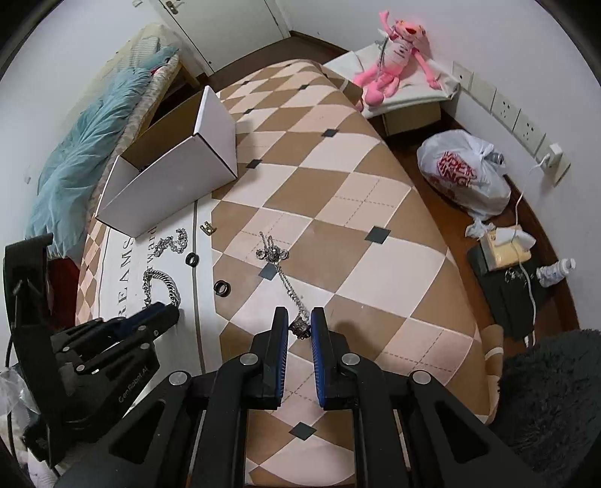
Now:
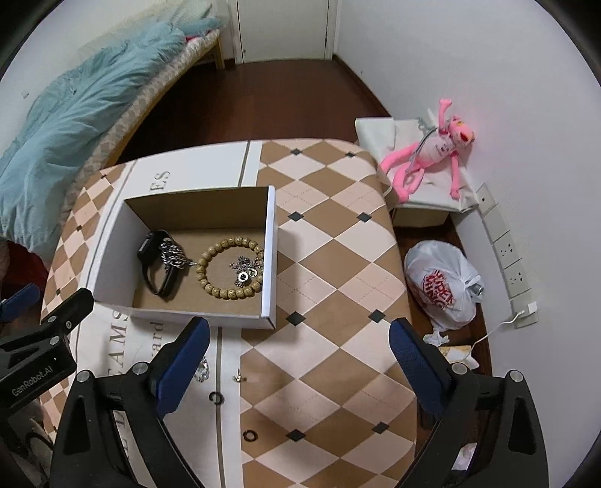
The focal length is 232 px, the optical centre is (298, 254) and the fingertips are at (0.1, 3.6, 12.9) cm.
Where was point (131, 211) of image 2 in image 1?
[124, 162]
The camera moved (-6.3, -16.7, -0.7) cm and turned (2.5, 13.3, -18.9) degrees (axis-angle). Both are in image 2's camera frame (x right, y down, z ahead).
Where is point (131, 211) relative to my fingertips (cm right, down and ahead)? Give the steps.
Match in image 1: (124, 162)
Lens distortion: too large to triangulate
Depth by eye ≈ 21.6 cm
Right of the camera ≈ -19.6 cm
Down from the camera ≈ -5.1 cm
From the fingertips = (right, down, depth) − fingertips = (-19.6, -5.1, 21.6) − (0.1, 3.6, 12.9) = (-19.7, -8.7, 8.7) cm
If I closed now, would that point be between the fingertips? no
